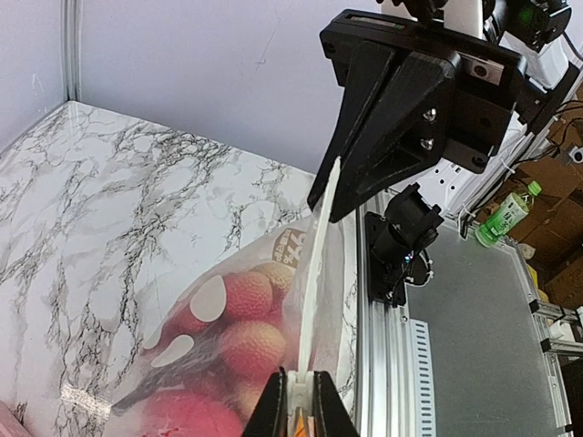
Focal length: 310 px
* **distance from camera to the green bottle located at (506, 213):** 620 mm
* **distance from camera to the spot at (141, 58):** 521 mm
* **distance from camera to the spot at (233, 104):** 583 mm
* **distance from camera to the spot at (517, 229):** 2187 mm
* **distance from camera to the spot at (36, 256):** 319 mm
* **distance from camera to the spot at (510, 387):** 430 mm
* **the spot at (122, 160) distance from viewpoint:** 485 mm
